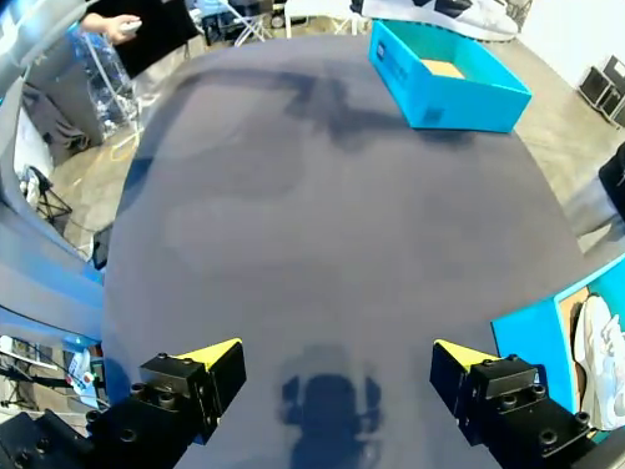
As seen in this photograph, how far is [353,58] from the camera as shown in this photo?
656 millimetres

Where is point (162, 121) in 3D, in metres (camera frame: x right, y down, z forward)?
(-0.398, -0.297, 0.563)

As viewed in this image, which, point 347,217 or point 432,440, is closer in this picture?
point 432,440

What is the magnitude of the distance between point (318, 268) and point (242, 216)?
0.152 m

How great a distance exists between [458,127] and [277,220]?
0.447m

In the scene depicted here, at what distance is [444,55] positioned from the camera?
0.636 metres

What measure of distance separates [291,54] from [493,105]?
59.7cm

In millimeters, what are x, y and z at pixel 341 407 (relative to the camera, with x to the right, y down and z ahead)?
(32, 221, 283)

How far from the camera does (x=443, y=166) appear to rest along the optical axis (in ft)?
1.478

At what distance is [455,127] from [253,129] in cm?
44.2

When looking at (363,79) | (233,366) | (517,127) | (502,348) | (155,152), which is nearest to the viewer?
(233,366)

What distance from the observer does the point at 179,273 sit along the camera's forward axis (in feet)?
1.237

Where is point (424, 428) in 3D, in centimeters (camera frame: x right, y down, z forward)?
(14.5, 26.1, 25.8)

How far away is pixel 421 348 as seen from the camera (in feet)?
1.018

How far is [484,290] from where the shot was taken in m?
0.340

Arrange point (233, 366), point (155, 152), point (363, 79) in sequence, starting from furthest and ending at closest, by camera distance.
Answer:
1. point (363, 79)
2. point (155, 152)
3. point (233, 366)

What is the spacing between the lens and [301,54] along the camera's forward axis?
680 mm

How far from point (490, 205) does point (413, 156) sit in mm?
177

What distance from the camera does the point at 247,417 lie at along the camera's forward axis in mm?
280

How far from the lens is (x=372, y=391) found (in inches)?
11.43

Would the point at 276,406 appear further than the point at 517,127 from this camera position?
No

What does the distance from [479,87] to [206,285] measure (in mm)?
612

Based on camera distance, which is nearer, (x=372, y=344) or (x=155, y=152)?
(x=372, y=344)
